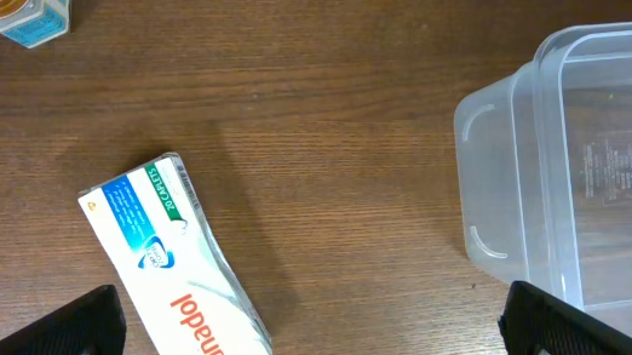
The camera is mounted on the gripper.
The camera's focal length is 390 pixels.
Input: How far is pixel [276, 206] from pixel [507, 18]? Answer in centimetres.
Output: The distance from pixel [276, 206] to pixel [507, 18] is 19.6 cm.
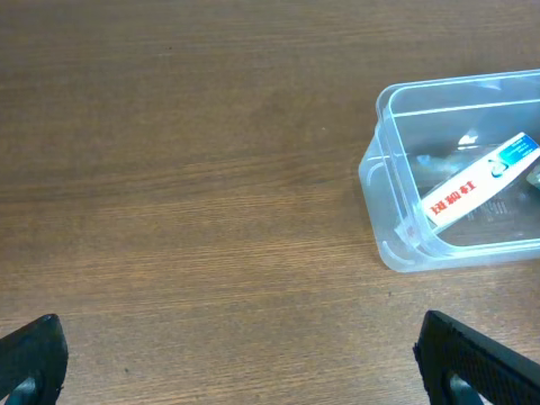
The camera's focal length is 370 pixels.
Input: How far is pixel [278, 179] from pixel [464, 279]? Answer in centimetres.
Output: The distance from pixel [278, 179] to pixel [464, 279] is 18.4 cm.
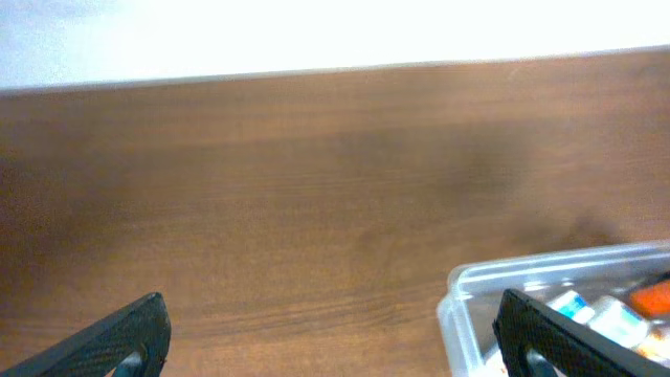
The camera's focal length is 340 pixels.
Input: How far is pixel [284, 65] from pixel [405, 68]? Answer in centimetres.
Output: The distance from pixel [284, 65] to pixel [405, 68] is 20.5 cm.
